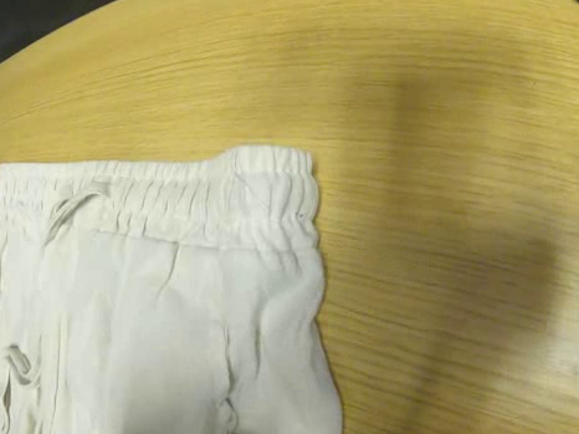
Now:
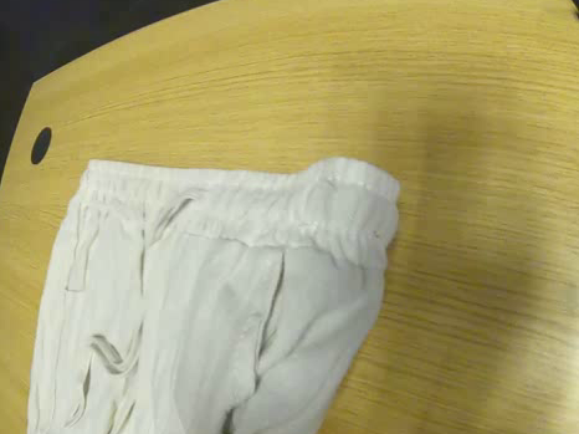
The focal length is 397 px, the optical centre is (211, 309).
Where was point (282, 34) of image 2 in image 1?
[217, 17]
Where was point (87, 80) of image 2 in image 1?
[23, 76]
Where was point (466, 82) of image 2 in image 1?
[431, 65]
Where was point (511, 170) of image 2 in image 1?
[486, 177]
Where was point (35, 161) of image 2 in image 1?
out of view
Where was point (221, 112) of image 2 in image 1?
[143, 108]
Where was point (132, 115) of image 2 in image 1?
[58, 113]
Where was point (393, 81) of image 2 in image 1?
[338, 65]
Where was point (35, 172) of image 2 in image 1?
out of view
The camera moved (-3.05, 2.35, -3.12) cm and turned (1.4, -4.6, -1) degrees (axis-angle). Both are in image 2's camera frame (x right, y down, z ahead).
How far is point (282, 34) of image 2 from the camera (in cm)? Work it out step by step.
In image 1: (217, 17)
Lens distortion: too large to triangulate
Depth by eye ~ 22.8 cm
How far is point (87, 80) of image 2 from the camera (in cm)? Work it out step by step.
In image 1: (23, 76)
Lens distortion: too large to triangulate
Depth by eye ~ 41.8 cm
